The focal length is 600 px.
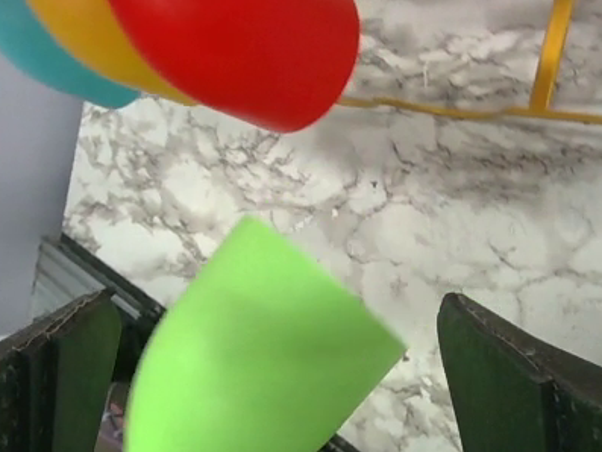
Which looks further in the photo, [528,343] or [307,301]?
[307,301]

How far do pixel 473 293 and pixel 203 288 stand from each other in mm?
267

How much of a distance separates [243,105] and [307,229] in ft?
0.876

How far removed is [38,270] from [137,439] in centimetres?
77.4

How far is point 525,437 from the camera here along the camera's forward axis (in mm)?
92

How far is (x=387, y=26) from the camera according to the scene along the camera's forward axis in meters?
0.480

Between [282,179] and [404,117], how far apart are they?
13.9 cm

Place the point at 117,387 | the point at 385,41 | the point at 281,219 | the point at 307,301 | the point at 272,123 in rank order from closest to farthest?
1. the point at 307,301
2. the point at 272,123
3. the point at 385,41
4. the point at 281,219
5. the point at 117,387

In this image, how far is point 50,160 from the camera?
0.865 meters

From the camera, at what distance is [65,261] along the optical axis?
0.846m

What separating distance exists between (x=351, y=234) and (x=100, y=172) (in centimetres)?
43.0

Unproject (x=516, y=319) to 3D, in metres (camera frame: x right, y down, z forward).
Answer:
(0.145, 0.063, 0.400)

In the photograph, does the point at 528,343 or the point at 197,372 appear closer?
the point at 528,343

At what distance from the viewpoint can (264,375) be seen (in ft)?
0.624

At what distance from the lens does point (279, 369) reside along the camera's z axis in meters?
0.190

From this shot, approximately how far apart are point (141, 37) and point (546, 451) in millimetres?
217

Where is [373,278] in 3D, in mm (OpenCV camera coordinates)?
(59, 42, 481)

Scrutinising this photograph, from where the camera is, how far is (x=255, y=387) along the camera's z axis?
191 millimetres

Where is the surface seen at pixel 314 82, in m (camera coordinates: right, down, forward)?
(0.006, -0.065, 0.270)

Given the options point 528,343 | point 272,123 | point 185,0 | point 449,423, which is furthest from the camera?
point 449,423

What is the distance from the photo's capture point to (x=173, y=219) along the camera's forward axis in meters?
0.671

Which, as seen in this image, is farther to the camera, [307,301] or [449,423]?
[449,423]

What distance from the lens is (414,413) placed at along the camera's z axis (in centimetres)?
45.2
